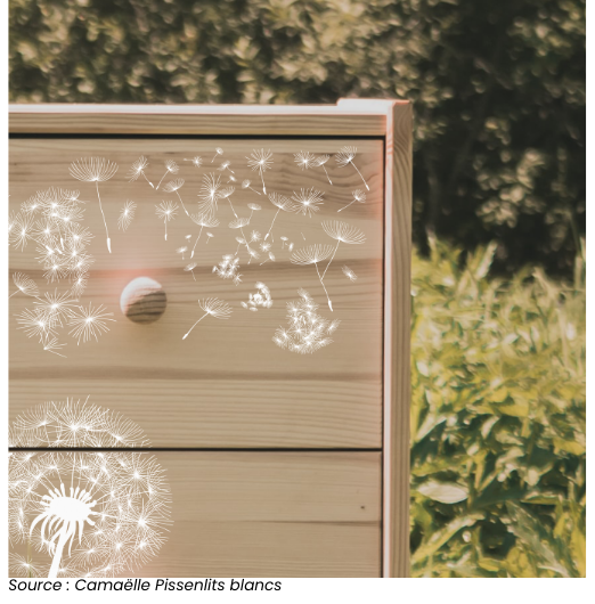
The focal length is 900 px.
(1) How far does the round wooden knob @ (143, 300) lie from the point of view of this shot, in inches? No need to be exact.
Solution: About 23 in
(2) Give me the depth of the drawer front @ (218, 350). Give it in inches. No need to be exact.
Solution: About 23 in
(3) Report the depth value at the wooden plank @ (394, 336). Give it in inches. No need to be exact.
Solution: About 23 in
(4) how far is the wooden plank @ (394, 336) from the drawer front @ (218, 350) in real life
Give it in inches. No need to be exact.
Solution: About 5 in
(5) Checking: how far is point (269, 407) from my camera right now, in inches? No need to be exact.
Solution: About 23 in
(6) Checking: how far is point (186, 129) from my camera right now, in inches? No need to be exact.
Solution: About 23 in
